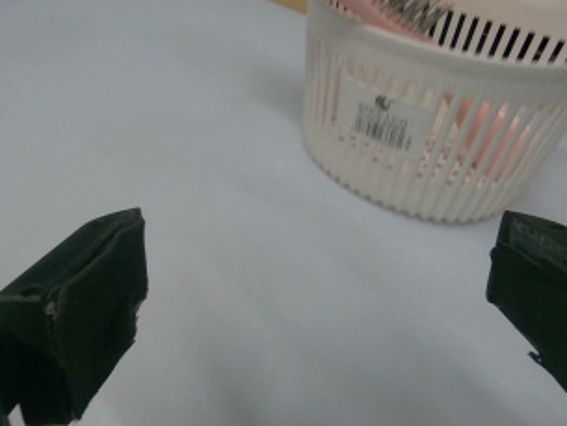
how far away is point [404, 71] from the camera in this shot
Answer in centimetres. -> approx. 17.9 cm
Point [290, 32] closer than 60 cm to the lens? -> yes
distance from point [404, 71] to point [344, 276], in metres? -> approx. 0.102 m
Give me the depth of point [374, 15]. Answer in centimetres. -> approx. 17.9 cm
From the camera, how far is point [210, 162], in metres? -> approx. 0.266 m
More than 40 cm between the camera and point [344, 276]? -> no
